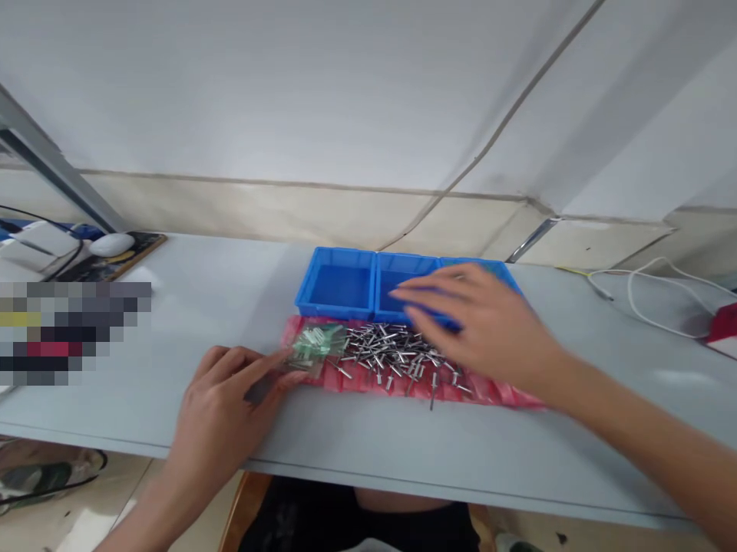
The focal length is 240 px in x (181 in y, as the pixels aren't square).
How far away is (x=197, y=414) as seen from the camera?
0.176m

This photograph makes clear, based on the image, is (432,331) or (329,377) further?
(329,377)

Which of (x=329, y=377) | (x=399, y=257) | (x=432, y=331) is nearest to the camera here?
(x=432, y=331)

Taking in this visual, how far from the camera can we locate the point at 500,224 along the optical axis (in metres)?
0.513

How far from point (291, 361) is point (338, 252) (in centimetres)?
22.1

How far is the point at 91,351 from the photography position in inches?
11.26

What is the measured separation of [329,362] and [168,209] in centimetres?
55.5

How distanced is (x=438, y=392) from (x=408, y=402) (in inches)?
1.36

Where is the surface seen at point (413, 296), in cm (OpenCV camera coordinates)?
(4.1, 2.5, 23.0)

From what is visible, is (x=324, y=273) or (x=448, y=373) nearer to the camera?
(x=448, y=373)

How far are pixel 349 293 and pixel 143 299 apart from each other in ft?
1.022

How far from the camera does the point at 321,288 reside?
37.6 centimetres

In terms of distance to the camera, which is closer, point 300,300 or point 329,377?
point 329,377

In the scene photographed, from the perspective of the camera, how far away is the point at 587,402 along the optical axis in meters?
0.182

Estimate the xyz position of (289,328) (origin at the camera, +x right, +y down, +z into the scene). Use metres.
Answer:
(-0.104, 0.090, 0.307)

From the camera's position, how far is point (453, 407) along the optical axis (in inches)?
10.50

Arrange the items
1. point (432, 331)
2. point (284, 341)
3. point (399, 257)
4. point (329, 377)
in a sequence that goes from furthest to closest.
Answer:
point (399, 257) > point (284, 341) > point (329, 377) > point (432, 331)

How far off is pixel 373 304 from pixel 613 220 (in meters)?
0.418

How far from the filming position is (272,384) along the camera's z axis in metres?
0.228

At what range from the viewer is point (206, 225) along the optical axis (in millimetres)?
513

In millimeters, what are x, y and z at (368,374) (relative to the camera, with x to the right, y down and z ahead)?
(-1, 143, 266)

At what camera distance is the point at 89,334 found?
0.934 feet

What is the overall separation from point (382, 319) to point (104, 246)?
0.475 metres
